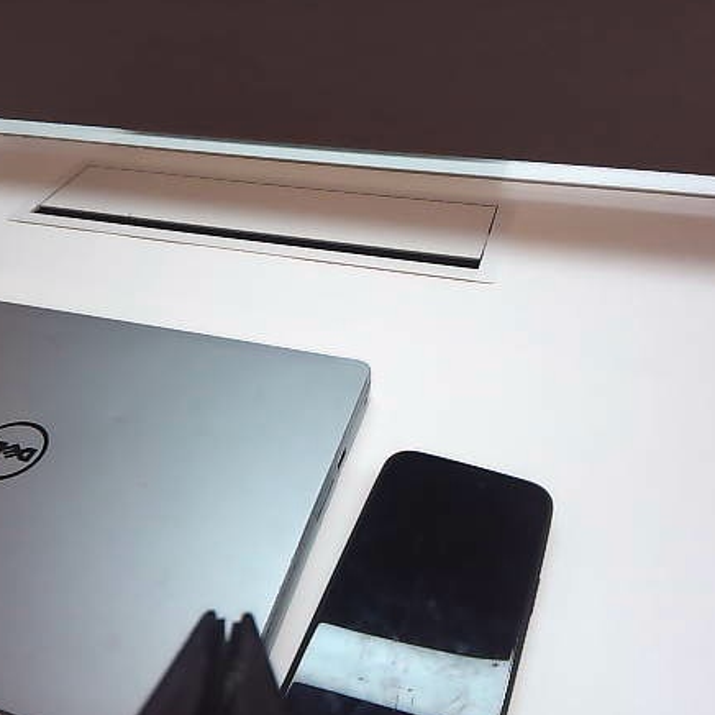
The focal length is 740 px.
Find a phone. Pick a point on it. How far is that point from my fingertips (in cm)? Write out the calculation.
Where the fingertips would meet: at (231, 645), depth ≈ 9.6 cm
Phone: at (427, 596), depth ≈ 30.8 cm
Forward = object depth - fingertip depth = 30.8 - 9.6 = 21.2 cm
Right of the fingertips ≈ 6.1 cm
Down from the fingertips ≈ 6.2 cm
Total distance = √(forward² + right² + down²) = √(21.2² + 6.1² + 6.2²) = 22.9 cm
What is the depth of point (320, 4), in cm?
55.9
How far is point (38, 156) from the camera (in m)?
0.72
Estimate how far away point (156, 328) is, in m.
0.45
